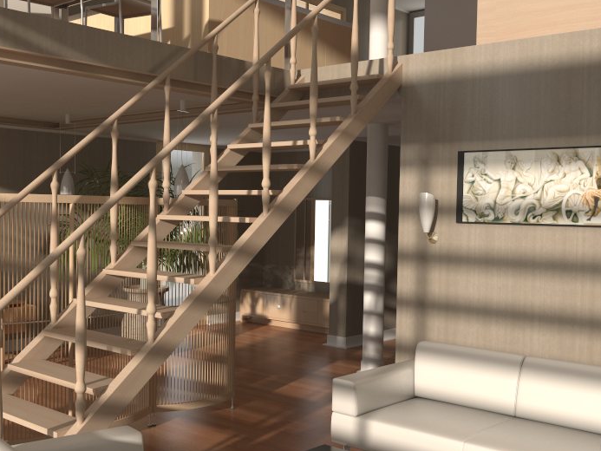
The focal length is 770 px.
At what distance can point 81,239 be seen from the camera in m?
3.62

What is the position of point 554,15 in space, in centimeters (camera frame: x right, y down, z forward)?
(165, -136, 503)

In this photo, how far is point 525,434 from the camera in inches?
161

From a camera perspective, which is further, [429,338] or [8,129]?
[8,129]

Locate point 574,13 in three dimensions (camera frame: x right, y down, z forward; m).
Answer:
(1.75, -1.35, 4.95)

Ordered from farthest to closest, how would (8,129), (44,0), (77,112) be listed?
(8,129) → (77,112) → (44,0)

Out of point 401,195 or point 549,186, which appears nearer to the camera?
point 549,186

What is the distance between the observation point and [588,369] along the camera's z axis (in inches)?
168

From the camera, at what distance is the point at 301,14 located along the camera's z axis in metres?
7.87

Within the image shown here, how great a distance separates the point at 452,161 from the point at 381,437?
1.99 m

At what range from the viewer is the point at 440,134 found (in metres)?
5.37

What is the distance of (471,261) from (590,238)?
82 centimetres

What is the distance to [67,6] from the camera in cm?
708

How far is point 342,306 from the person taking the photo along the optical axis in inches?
347

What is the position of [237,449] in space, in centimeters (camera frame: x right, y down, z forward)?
(-41, 147, 500)

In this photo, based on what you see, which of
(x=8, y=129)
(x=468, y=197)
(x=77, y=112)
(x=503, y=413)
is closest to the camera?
(x=503, y=413)

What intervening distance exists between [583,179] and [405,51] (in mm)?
9426

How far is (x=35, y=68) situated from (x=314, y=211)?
610cm

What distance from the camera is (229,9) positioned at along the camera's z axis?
712 centimetres

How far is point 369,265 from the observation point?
288 inches

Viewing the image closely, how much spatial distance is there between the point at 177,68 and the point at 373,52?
2.62 meters

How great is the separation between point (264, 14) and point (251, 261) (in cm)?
431

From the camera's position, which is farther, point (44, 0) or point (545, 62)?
point (44, 0)
